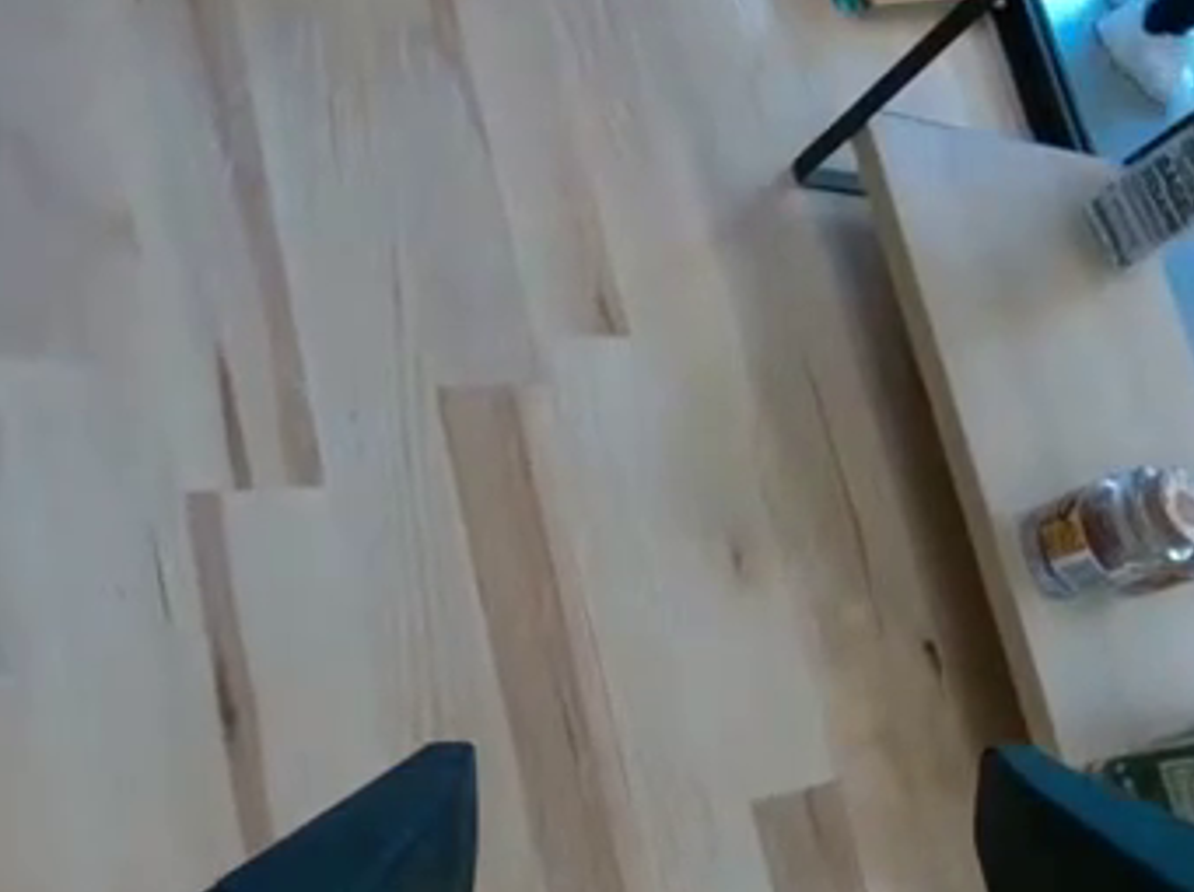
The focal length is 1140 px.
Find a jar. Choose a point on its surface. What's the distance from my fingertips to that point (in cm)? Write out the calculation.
Where the fingertips would meet: at (736, 787), depth ~ 10.9 cm
Jar: at (1115, 533), depth ~ 43.1 cm
Ahead = object depth - fingertip depth = 43.1 - 10.9 = 32.2 cm
Right of the fingertips ~ 17.6 cm
Down from the fingertips ~ -4.2 cm
Total distance = sqrt(ahead**2 + right**2 + down**2) = sqrt(32.2**2 + 17.6**2 + (-4.2)**2) = 36.9 cm
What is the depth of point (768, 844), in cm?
40.2
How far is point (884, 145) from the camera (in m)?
0.480
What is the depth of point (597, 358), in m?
0.423
